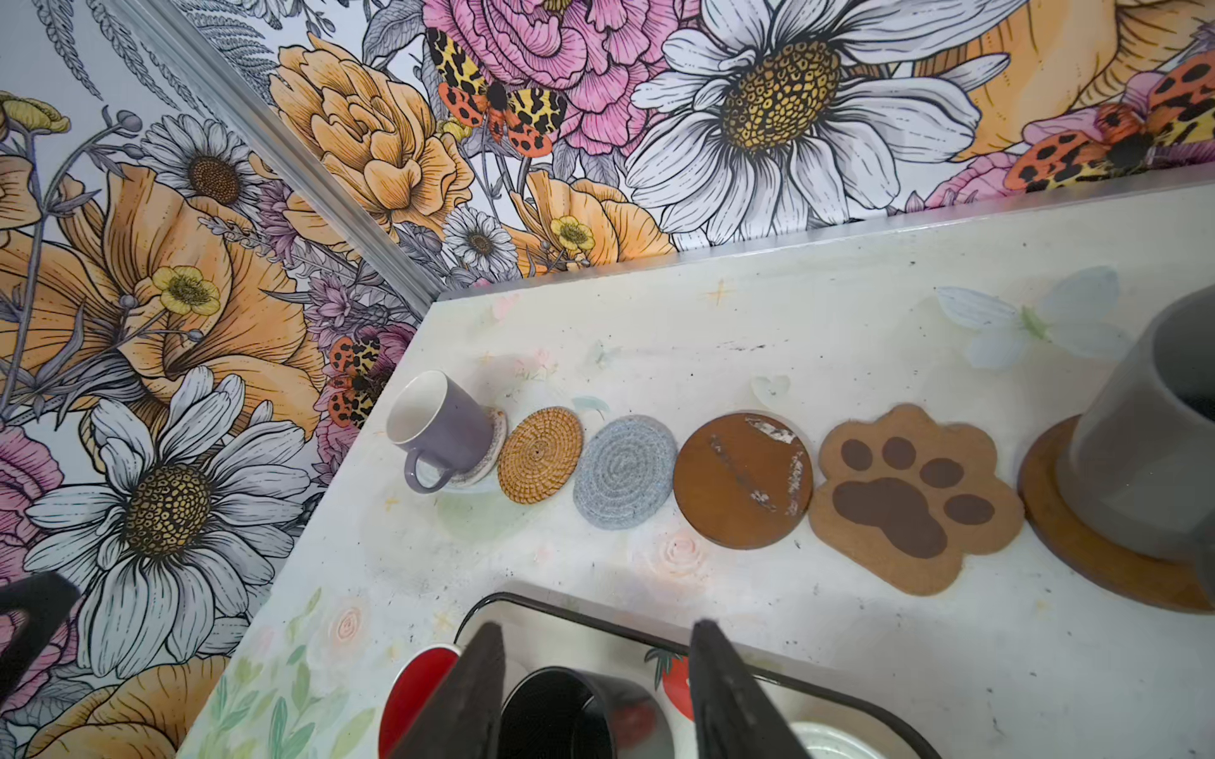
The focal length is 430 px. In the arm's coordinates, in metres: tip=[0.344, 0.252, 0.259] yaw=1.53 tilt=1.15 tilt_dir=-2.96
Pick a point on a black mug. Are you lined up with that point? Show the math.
Black mug: pixel (571, 715)
Going straight down, the gripper lands at: (762, 703)
Offset right in the picture ~ -0.122 m
Offset up in the picture ~ -0.004 m
Picture right, in the arm's axes = (cos(yaw), sin(yaw)) = (cos(1.53), sin(1.53)) = (0.041, 0.999)
Picture up, in the arm's axes = (-sin(yaw), cos(yaw)) = (-0.999, 0.041)
Move = offset right * picture right + offset up * picture up = -0.122 * (0.041, 0.999) + (-0.004) * (-0.999, 0.041) = (-0.001, -0.122) m
New position = tip + move = (0.344, 0.252) + (-0.001, -0.122) = (0.343, 0.130) m
Distance to move = sqrt((-0.001)**2 + (-0.122)**2) = 0.122 m
Lined up (within 0.02 m)? 0.122 >= 0.02, so no
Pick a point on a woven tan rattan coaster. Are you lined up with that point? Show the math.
Woven tan rattan coaster: pixel (542, 449)
Going straight down, the gripper lands at: (762, 703)
Offset right in the picture ~ -0.182 m
Offset up in the picture ~ 0.224 m
Picture right, in the arm's axes = (cos(yaw), sin(yaw)) = (cos(1.53), sin(1.53)) = (0.041, 0.999)
Picture up, in the arm's axes = (-sin(yaw), cos(yaw)) = (-0.999, 0.041)
Move = offset right * picture right + offset up * picture up = -0.182 * (0.041, 0.999) + 0.224 * (-0.999, 0.041) = (-0.231, -0.173) m
New position = tip + move = (0.344, 0.252) + (-0.231, -0.173) = (0.113, 0.079) m
Distance to move = sqrt((-0.231)**2 + (-0.173)**2) = 0.289 m
Lined up (within 0.02 m)? 0.289 >= 0.02, so no
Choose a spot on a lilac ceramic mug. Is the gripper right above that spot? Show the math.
Lilac ceramic mug: pixel (440, 428)
Going straight down, the gripper lands at: (762, 703)
Offset right in the picture ~ -0.257 m
Offset up in the picture ~ 0.227 m
Picture right, in the arm's axes = (cos(yaw), sin(yaw)) = (cos(1.53), sin(1.53)) = (0.041, 0.999)
Picture up, in the arm's axes = (-sin(yaw), cos(yaw)) = (-0.999, 0.041)
Move = offset right * picture right + offset up * picture up = -0.257 * (0.041, 0.999) + 0.227 * (-0.999, 0.041) = (-0.237, -0.247) m
New position = tip + move = (0.344, 0.252) + (-0.237, -0.247) = (0.107, 0.005) m
Distance to move = sqrt((-0.237)**2 + (-0.247)**2) = 0.342 m
Lined up (within 0.02 m)? 0.342 >= 0.02, so no
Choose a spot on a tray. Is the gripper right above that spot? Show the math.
Tray: pixel (550, 636)
Going straight down, the gripper lands at: (762, 703)
Offset right in the picture ~ -0.159 m
Offset up in the picture ~ 0.049 m
Picture right, in the arm's axes = (cos(yaw), sin(yaw)) = (cos(1.53), sin(1.53)) = (0.041, 0.999)
Picture up, in the arm's axes = (-sin(yaw), cos(yaw)) = (-0.999, 0.041)
Move = offset right * picture right + offset up * picture up = -0.159 * (0.041, 0.999) + 0.049 * (-0.999, 0.041) = (-0.055, -0.157) m
New position = tip + move = (0.344, 0.252) + (-0.055, -0.157) = (0.289, 0.095) m
Distance to move = sqrt((-0.055)**2 + (-0.157)**2) = 0.166 m
Lined up (within 0.02 m)? 0.166 >= 0.02, so no
